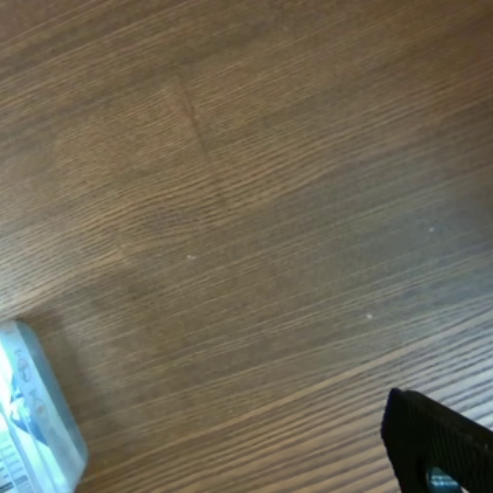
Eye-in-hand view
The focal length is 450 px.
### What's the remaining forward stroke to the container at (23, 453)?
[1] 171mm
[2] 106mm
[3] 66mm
2

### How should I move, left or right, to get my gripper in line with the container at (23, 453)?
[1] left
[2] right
1

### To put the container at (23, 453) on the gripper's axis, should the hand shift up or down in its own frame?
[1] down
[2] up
1

